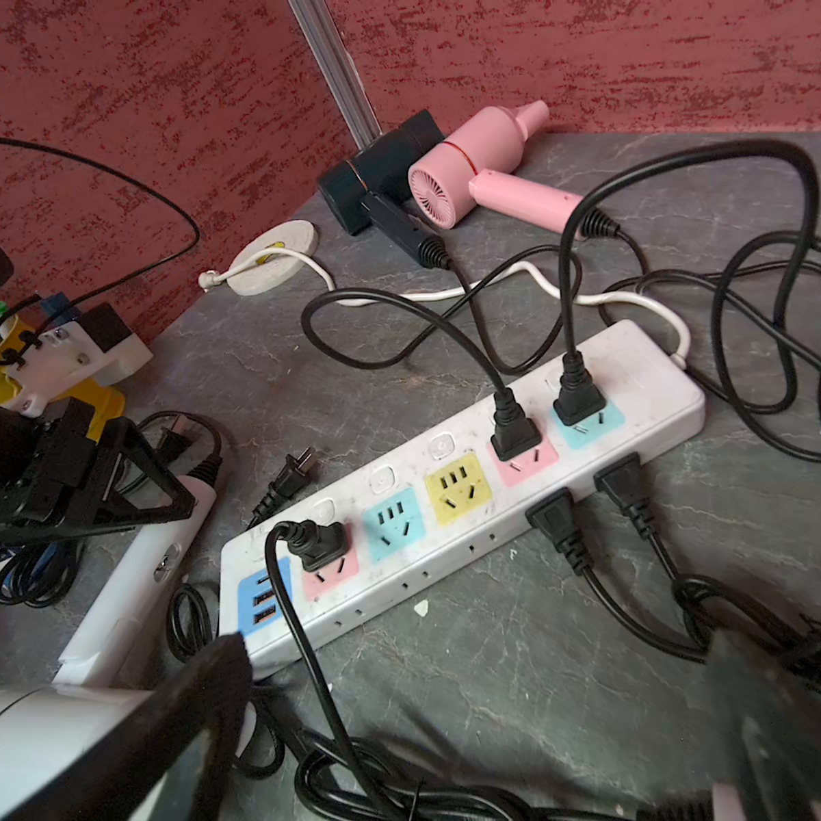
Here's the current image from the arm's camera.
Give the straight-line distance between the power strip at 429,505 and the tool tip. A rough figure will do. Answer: 7 in
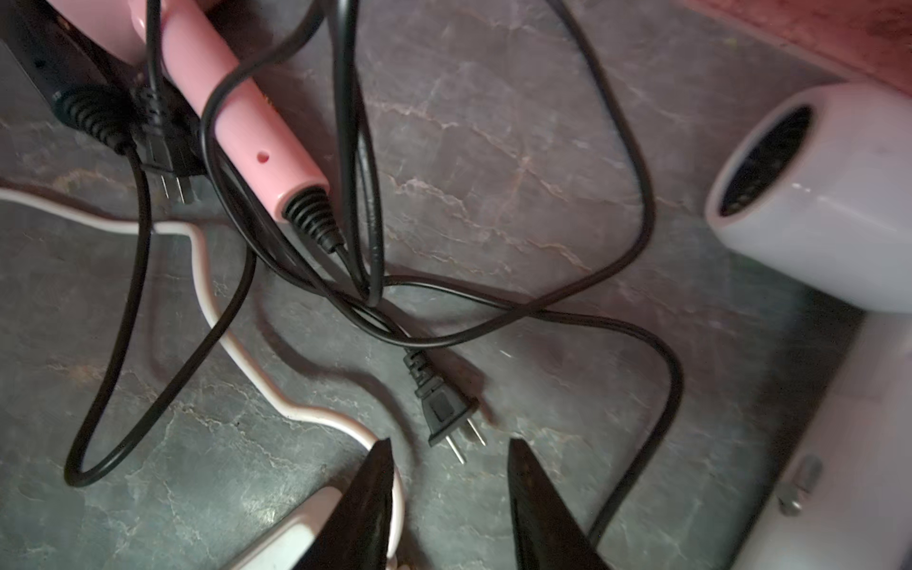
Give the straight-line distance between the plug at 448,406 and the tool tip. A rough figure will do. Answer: 2 in
